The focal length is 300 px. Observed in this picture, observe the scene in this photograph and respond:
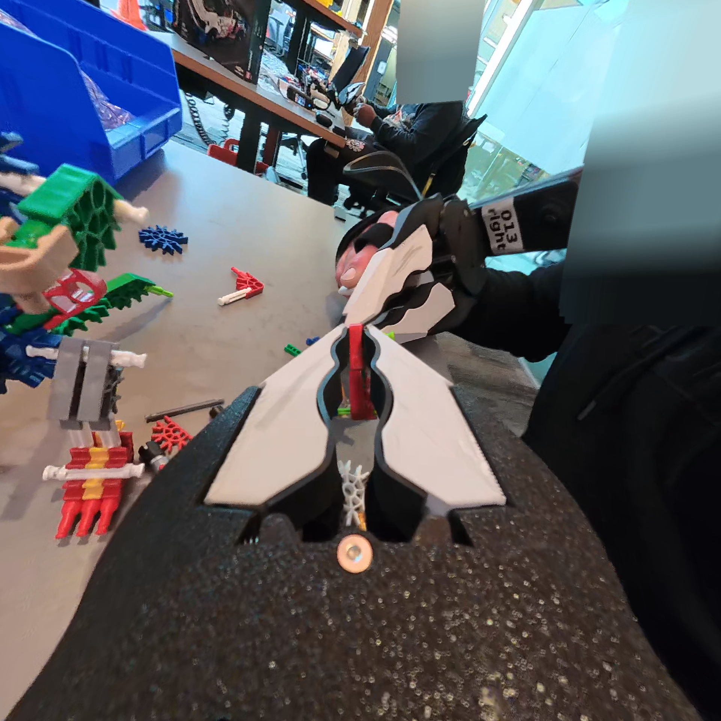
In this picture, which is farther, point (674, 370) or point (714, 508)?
point (674, 370)

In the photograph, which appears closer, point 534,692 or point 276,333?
point 534,692

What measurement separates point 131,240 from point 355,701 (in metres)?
0.32

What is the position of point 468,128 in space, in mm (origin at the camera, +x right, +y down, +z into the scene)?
(529, -1134, 1477)

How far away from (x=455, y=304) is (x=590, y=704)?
0.21m

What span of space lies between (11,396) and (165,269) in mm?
139

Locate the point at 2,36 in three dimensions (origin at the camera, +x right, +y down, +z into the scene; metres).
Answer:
(-0.227, -0.205, 0.192)

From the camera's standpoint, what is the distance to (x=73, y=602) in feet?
0.37

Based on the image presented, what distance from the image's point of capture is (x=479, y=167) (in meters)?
3.38

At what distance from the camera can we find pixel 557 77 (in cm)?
250.4

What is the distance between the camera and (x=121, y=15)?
12.379ft

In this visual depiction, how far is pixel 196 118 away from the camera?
1.58m

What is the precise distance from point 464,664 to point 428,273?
223 mm

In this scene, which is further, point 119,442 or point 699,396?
point 699,396

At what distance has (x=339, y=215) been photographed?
0.49 meters

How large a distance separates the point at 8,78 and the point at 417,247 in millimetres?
304

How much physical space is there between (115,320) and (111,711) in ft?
0.72

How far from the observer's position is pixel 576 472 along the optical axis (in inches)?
9.83

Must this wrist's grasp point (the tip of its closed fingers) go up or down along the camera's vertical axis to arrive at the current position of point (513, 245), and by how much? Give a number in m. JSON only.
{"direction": "up", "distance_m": 0.070}

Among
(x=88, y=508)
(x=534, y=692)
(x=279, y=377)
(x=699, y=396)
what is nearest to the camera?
(x=534, y=692)

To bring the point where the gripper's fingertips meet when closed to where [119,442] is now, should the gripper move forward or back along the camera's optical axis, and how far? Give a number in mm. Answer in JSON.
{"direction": "back", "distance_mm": 18}

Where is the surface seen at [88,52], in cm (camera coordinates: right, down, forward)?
(-30.1, -34.0, 33.4)

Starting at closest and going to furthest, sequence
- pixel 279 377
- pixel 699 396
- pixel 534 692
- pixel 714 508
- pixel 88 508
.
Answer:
pixel 534 692, pixel 279 377, pixel 88 508, pixel 714 508, pixel 699 396

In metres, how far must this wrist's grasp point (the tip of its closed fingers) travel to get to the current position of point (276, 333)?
0.12

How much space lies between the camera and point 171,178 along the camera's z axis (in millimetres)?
353

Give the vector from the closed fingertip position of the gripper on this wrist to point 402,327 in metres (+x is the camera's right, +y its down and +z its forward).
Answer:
(0.026, -0.005, 0.036)

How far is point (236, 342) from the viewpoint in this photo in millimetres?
229
